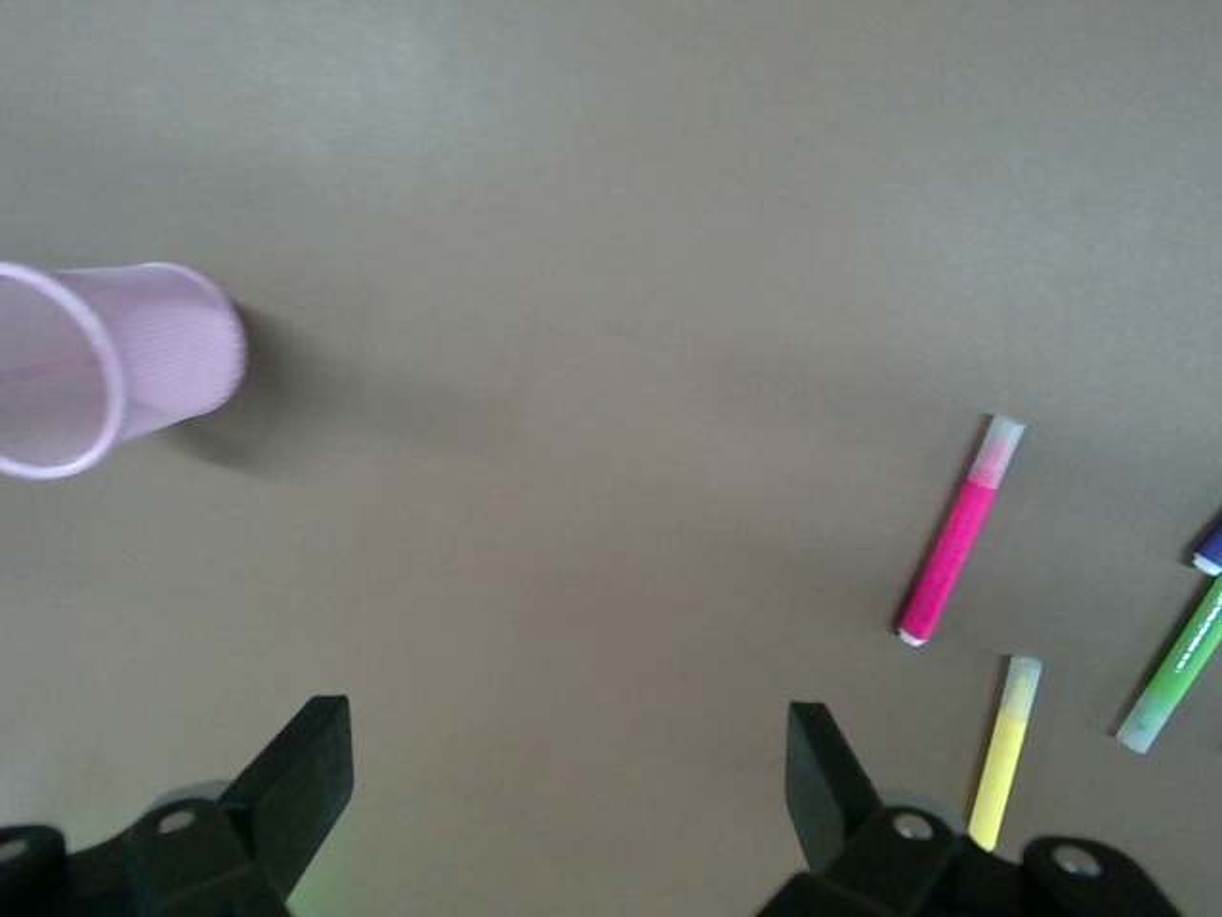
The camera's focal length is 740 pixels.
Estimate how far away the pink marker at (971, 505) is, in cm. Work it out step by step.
Actual size ≈ 13.0 cm
Opposite edges: (910, 642), (1011, 419)
Apparent size = √((1011 − 910)² + (642 − 419)²) = 245 px
Depth = focal length × actual size ÷ apparent size = 740 × 13.0 ÷ 245 = 39.3 cm
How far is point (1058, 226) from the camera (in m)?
0.344
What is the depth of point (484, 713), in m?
0.454
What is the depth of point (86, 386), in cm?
38.0
